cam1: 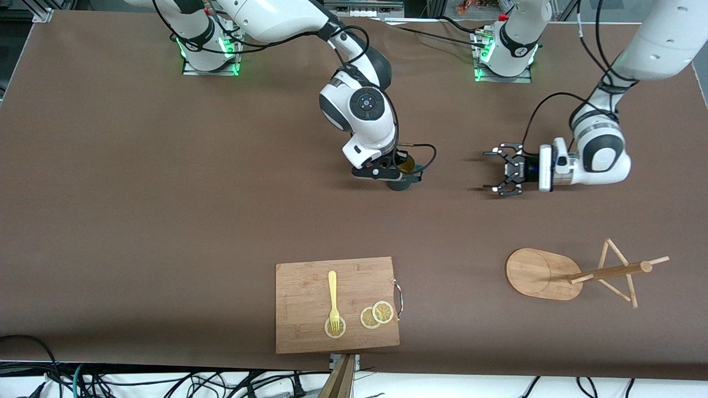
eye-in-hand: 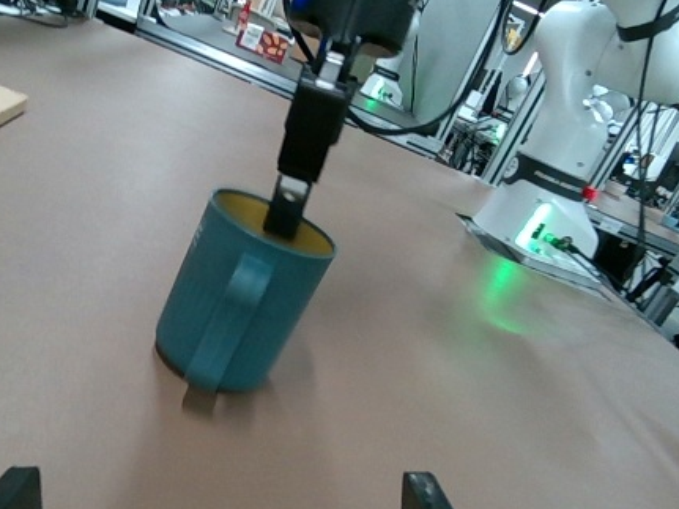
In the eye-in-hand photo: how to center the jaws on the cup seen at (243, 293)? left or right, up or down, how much Approximately 0.1 cm right and 2.7 cm up.
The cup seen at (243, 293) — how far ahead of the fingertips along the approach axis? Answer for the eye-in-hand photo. About 15.0 cm, forward only.
